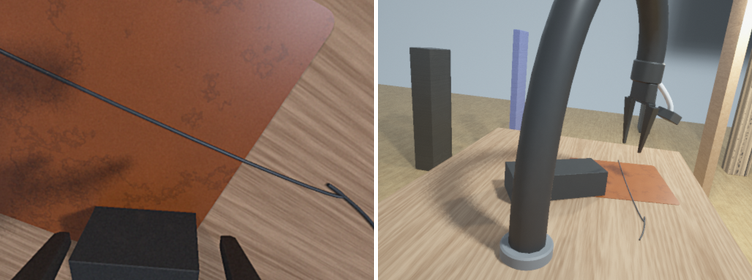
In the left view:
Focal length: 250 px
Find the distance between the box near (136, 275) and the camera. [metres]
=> 0.176
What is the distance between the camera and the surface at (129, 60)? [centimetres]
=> 17.7
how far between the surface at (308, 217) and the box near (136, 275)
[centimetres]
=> 16.3
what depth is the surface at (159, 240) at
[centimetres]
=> 19.6
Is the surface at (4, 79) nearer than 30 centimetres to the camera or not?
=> Yes
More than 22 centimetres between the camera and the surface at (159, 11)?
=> No
